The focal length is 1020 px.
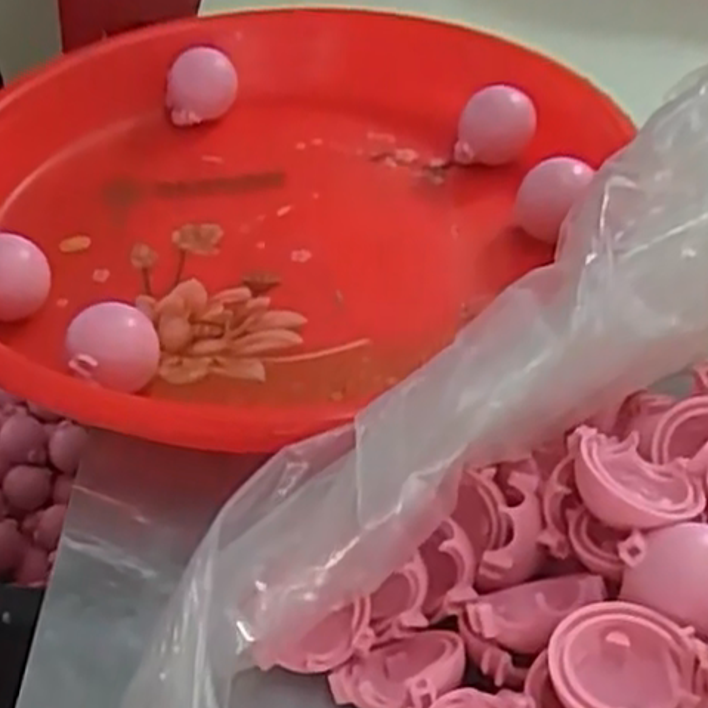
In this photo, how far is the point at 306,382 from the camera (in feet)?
1.081

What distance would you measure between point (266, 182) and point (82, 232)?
7.4cm

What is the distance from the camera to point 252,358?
33.4cm

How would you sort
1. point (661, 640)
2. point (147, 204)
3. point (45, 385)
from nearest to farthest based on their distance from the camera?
point (661, 640) → point (45, 385) → point (147, 204)

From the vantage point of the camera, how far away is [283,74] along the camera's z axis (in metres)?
0.455

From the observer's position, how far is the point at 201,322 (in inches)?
13.66

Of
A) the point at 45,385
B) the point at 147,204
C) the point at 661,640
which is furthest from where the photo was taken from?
the point at 147,204

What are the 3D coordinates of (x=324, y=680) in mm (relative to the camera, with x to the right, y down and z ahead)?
(-7, 79, 242)

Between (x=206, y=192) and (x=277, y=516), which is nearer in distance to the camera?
(x=277, y=516)

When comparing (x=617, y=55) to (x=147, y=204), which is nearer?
(x=147, y=204)

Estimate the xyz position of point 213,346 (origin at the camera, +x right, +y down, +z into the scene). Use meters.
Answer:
(-0.047, -0.002, 0.337)

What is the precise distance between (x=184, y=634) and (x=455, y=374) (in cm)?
8.7

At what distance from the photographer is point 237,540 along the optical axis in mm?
238

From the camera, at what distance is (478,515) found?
26.8 cm

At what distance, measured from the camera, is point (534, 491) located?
10.29 inches

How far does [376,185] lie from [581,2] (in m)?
0.250

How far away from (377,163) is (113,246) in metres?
0.114

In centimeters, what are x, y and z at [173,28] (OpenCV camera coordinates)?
(-7.6, -13.6, 43.7)

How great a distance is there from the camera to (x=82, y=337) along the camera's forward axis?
12.07 inches

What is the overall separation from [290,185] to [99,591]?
7.50 inches

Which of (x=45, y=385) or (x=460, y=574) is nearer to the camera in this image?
(x=460, y=574)

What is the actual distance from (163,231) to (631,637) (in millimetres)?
238

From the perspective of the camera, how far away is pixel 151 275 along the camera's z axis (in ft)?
1.206
